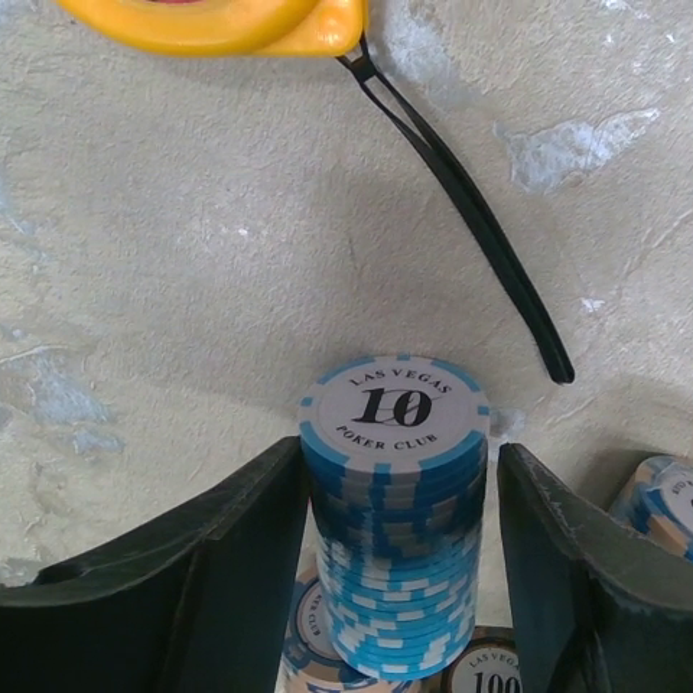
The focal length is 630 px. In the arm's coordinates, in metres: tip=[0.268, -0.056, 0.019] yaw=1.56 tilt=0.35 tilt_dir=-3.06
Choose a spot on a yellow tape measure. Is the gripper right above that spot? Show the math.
Yellow tape measure: at (321, 29)
Spot straight below the gripper: (403, 452)
Offset right in the picture ≈ -0.011 m
Offset up in the picture ≈ 0.090 m
Picture right, in the arm's axes = (cos(yaw), sin(yaw)) = (cos(1.56), sin(1.56)) = (0.011, 1.000)
Picture up, in the arm's axes = (-sin(yaw), cos(yaw)) = (-1.000, 0.011)
Move = offset right × picture right + offset up × picture up = -0.011 × (0.011, 1.000) + 0.090 × (-1.000, 0.011) = (-0.090, -0.010) m
Goal = tip + move = (0.268, -0.056) + (-0.090, -0.010) = (0.178, -0.066) m
Length of the move = √((-0.090)² + (-0.010)²) = 0.091 m
Lined up (within 0.02 m)? 0.091 ≥ 0.02, so no
